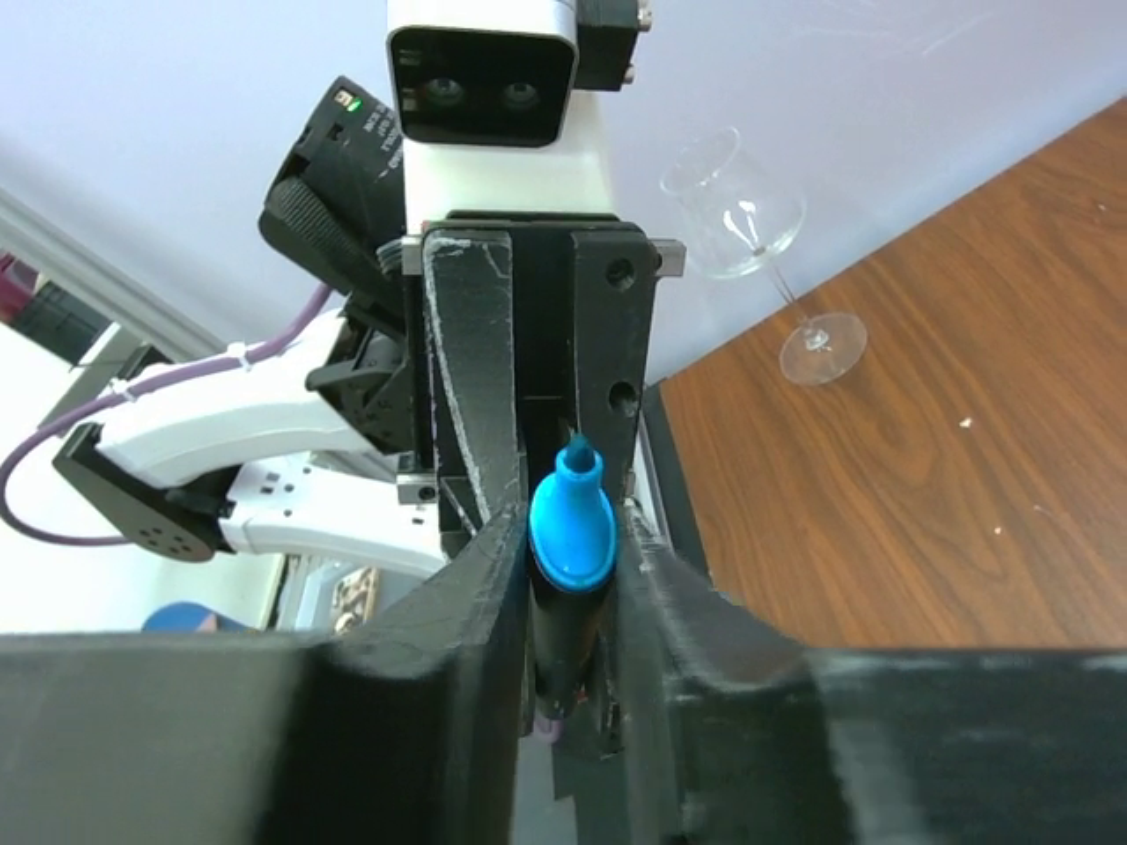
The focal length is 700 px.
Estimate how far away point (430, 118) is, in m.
0.17
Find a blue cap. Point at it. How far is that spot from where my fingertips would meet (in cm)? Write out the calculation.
Where the fingertips would meet: at (571, 516), depth ≈ 14.9 cm
Blue cap: at (573, 529), depth ≈ 12.4 cm
Ahead = object depth − fingertip depth = 12.4 − 14.9 = -2.5 cm
Right of the fingertips ≈ 0.1 cm
Down from the fingertips ≈ -0.1 cm
Distance = √(ahead² + right² + down²) = √((-2.5)² + 0.1² + (-0.1)²) = 2.5 cm
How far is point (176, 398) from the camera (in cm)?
38.6
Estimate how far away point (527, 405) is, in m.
0.20
